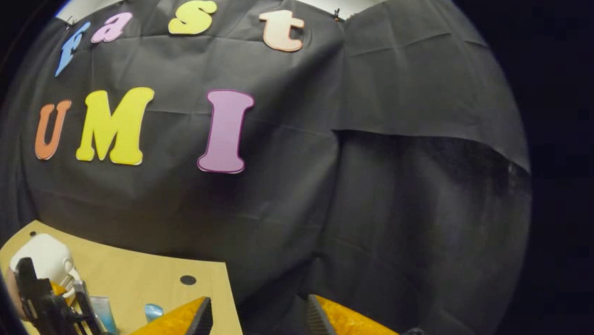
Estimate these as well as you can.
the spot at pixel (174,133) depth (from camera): 67 centimetres
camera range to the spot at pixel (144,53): 61 centimetres
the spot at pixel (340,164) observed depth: 99 centimetres
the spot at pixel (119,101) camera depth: 59 centimetres
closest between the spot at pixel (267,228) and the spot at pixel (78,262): The spot at pixel (78,262)
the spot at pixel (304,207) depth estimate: 90 centimetres
